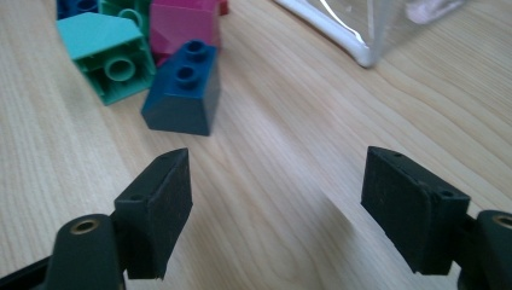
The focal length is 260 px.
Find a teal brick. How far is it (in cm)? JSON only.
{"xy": [111, 51], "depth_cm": 12.0}
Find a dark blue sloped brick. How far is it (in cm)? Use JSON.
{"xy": [181, 91], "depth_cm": 11.0}
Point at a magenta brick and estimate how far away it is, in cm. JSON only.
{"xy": [184, 23], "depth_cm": 12.6}
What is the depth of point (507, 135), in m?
0.138
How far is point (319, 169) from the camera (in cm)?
12.4
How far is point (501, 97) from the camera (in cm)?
15.1
